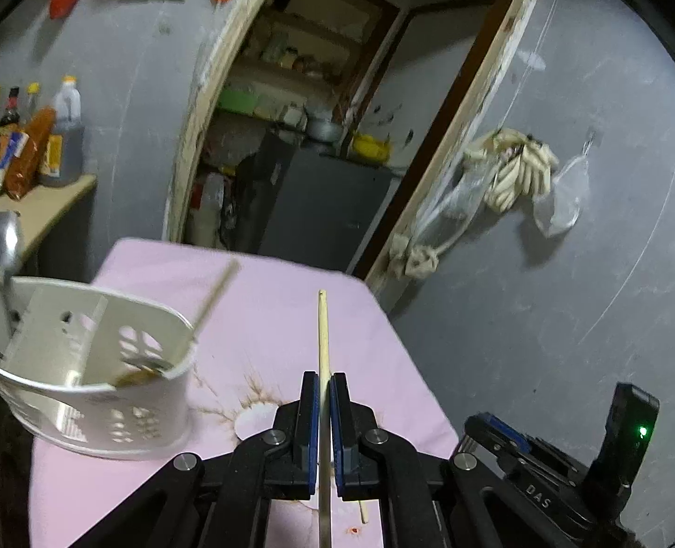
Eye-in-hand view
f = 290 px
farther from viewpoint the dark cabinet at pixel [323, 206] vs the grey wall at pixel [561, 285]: The dark cabinet
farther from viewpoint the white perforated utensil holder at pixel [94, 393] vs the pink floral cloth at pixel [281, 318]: The pink floral cloth
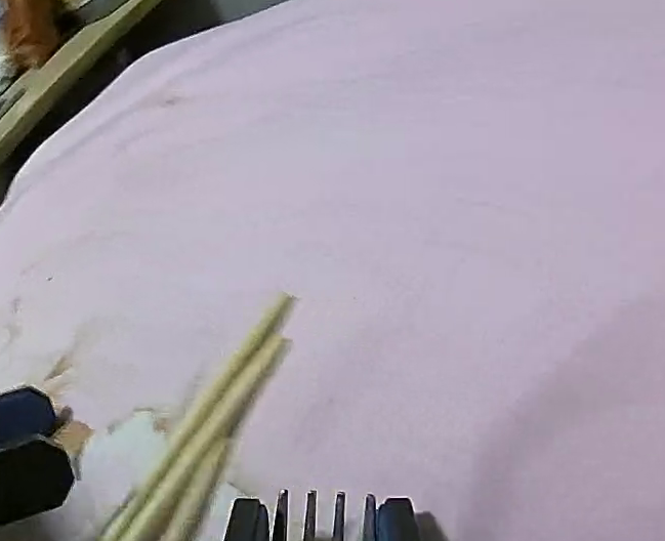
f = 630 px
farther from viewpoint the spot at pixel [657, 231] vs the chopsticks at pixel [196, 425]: The chopsticks at pixel [196, 425]
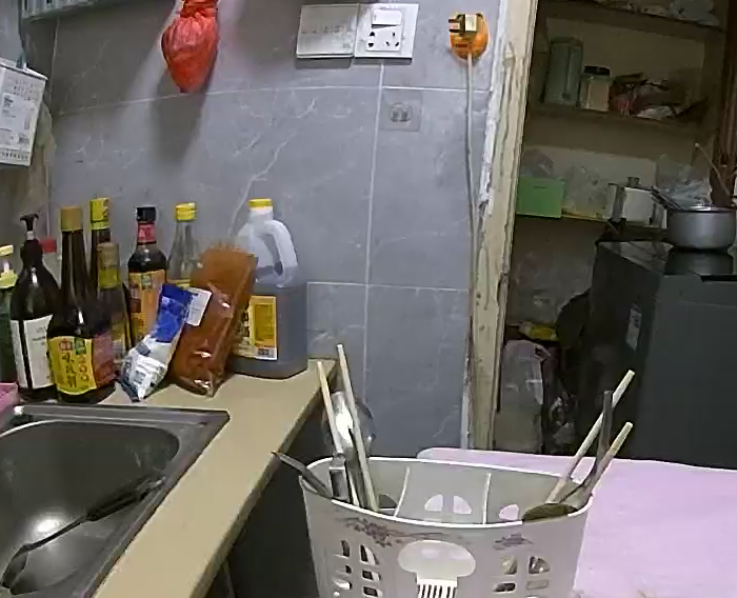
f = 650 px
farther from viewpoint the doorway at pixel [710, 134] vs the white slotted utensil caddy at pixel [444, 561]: The doorway
